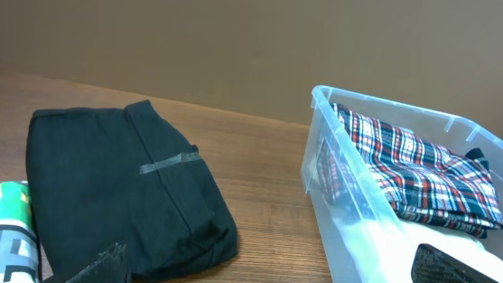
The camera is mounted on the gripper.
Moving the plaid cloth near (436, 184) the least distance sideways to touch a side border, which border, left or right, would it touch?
right

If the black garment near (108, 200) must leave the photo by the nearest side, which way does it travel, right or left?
left

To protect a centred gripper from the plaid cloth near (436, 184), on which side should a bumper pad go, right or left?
right

